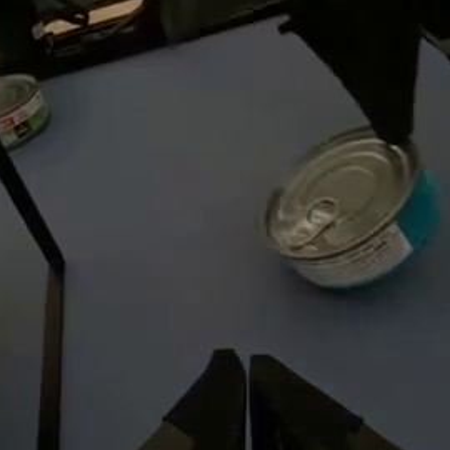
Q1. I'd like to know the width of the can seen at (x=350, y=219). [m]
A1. Around 0.082 m across.

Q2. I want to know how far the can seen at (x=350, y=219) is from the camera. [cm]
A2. The depth is 26.3 cm.

